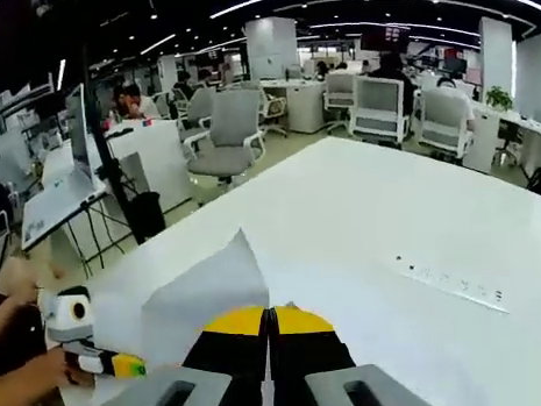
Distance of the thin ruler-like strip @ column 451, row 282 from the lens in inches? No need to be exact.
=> The depth is 13 inches.
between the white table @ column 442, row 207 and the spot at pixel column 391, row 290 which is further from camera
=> The white table @ column 442, row 207 is deeper.
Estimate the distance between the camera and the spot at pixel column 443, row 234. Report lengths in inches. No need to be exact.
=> That's 17 inches.
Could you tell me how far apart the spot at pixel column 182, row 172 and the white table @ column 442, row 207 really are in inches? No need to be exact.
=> Best guess: 78 inches.
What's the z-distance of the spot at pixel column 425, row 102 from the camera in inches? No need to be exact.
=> Depth: 68 inches.
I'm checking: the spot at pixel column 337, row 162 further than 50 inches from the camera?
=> No.
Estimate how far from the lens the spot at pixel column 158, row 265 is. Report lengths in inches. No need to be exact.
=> Close to 18 inches.
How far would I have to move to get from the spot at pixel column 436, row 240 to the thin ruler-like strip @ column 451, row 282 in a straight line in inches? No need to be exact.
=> 5 inches or so.
